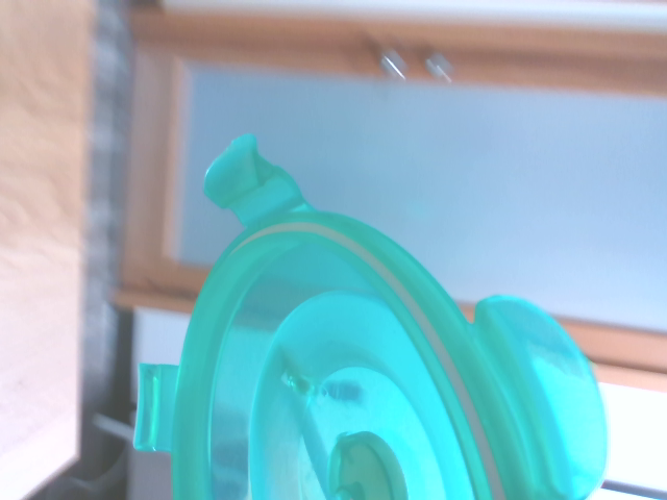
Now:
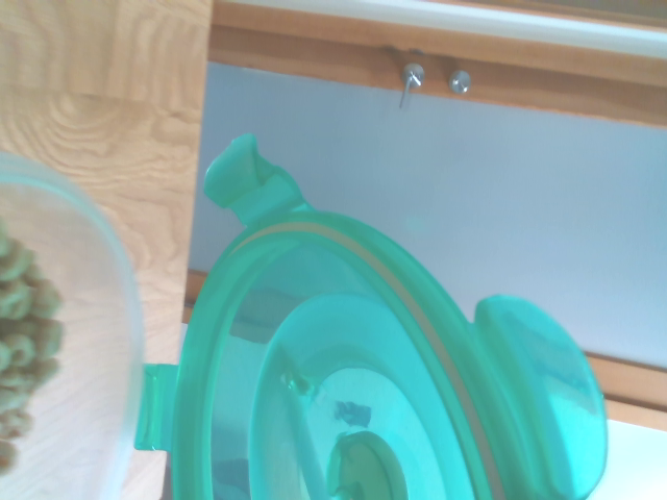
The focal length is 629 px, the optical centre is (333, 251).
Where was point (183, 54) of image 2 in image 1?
[50, 27]
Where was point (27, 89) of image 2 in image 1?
out of view
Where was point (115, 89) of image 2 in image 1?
out of view
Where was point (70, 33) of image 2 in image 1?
out of view
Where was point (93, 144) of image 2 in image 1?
out of view
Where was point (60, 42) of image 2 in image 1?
out of view
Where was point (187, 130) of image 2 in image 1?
[62, 99]
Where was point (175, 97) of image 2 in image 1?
[43, 67]
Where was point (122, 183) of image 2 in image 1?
out of view
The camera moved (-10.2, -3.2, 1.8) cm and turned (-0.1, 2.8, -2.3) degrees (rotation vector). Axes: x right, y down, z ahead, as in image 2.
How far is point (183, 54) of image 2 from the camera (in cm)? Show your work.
Match in image 1: (50, 27)
Lens distortion: small
With the camera's turn undone = (50, 27) rotated by (0.1, -2.8, 2.3) degrees = (22, 8)
Parallax in x = 22 - 183 = -161 px
Pixels from centre = 22 - 333 = -311 px
Depth = (focal length * move right - pixels from centre * move ahead) / parallax = (629 * (-10.2) - (-311) * 1.8) / (-161) = (-6415.8 - (-559.8)) / (-161) = -5856 / (-161) = 36.4 cm
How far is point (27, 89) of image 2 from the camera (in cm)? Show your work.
Match in image 1: out of view, so can't triangulate
Estimated depth ~ 25.3 cm
